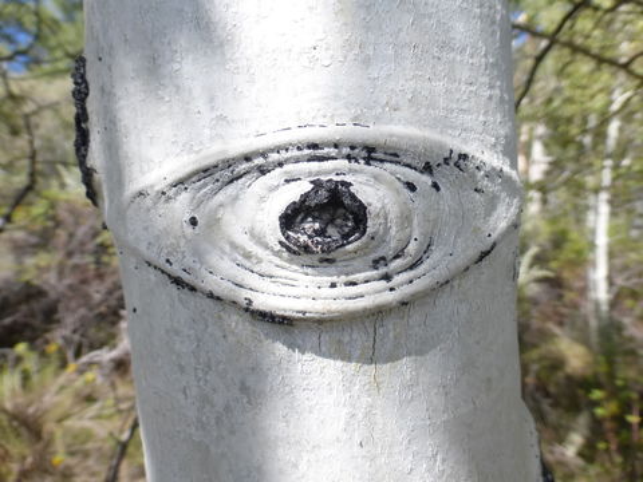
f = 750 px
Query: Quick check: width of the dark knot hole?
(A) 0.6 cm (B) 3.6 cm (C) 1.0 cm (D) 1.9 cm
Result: (B) 3.6 cm
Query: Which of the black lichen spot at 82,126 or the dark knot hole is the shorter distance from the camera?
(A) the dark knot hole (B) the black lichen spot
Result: (A) the dark knot hole
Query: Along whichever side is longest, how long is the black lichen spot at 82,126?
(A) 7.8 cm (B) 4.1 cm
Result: (A) 7.8 cm
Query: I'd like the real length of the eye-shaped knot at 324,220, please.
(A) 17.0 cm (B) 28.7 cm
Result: (A) 17.0 cm
